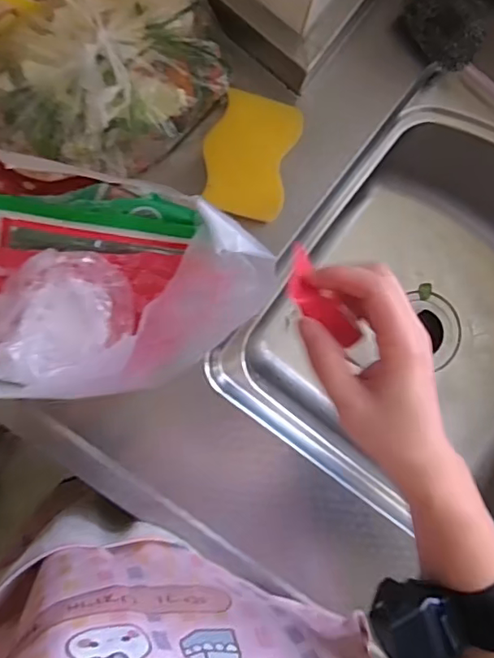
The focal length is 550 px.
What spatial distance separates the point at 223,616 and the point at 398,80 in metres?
0.47

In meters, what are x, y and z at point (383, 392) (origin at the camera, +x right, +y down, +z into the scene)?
(0.073, 0.033, 0.283)

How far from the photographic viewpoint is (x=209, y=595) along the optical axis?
0.38 metres

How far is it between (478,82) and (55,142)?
39.8cm

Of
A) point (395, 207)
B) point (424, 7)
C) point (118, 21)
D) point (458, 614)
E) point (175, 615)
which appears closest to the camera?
point (458, 614)

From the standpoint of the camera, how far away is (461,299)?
71.5cm

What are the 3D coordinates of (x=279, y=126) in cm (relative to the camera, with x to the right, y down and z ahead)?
(2.9, -17.5, 46.1)

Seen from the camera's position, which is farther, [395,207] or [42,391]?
[395,207]

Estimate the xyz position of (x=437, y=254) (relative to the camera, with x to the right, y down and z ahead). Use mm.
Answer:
(257, -101, 708)

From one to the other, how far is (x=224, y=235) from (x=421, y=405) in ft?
0.52

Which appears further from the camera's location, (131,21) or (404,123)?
(404,123)

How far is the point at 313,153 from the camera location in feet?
1.65

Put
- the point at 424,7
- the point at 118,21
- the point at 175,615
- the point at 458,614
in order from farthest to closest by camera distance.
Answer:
the point at 424,7
the point at 118,21
the point at 175,615
the point at 458,614

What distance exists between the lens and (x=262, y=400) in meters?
0.52

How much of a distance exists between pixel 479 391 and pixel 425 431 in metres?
0.49

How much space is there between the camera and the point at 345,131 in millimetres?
500

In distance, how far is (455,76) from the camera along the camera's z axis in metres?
0.51

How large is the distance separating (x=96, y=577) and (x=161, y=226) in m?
0.24

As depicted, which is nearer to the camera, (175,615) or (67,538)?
(175,615)

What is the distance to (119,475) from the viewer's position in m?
0.50

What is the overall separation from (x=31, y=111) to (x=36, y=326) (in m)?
0.18

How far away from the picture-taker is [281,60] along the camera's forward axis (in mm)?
467

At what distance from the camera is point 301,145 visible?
0.50 metres
